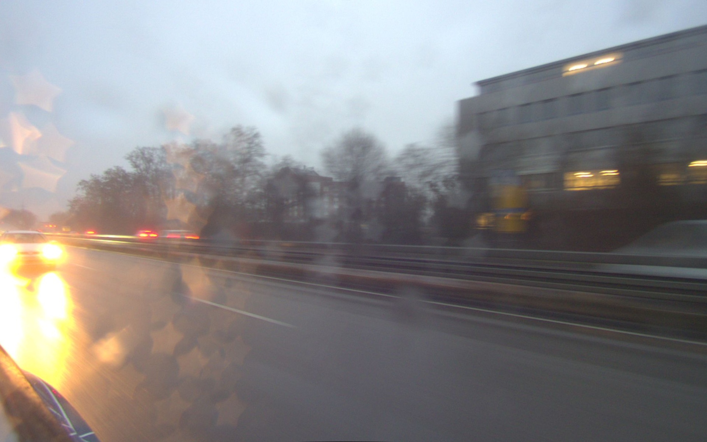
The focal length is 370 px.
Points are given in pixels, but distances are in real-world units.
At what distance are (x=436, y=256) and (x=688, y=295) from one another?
15.3 feet

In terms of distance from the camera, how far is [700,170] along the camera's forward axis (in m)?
20.4

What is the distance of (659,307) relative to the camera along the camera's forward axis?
22.2 ft

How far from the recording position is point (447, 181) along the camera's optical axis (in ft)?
107

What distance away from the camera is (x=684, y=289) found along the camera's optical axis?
19.8ft

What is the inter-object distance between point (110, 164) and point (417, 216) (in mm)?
32756

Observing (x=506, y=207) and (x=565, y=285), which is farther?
(x=506, y=207)

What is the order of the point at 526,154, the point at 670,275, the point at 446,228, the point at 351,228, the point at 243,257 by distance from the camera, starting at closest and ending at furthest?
the point at 670,275 < the point at 243,257 < the point at 526,154 < the point at 446,228 < the point at 351,228

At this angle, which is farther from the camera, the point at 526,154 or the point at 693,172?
the point at 526,154

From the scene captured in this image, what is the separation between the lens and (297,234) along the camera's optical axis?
41.2 meters

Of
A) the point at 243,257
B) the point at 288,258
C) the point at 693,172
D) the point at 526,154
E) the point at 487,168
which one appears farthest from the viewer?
the point at 487,168

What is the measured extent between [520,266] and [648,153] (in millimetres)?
19019

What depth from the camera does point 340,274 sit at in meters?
13.0

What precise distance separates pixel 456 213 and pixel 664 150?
49.9ft

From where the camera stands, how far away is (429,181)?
30.9 metres

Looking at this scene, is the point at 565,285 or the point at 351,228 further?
the point at 351,228

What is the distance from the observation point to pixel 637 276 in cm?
701

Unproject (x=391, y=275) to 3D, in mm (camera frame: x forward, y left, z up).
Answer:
(10538, -1238, -1558)

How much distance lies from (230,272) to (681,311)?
1267 cm

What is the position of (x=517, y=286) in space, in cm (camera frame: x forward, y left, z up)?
(802, -371, -142)

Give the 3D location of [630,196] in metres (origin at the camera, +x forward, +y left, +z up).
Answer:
(21.79, -16.74, 1.37)

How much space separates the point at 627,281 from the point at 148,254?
82.0 feet

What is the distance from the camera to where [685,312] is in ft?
23.0
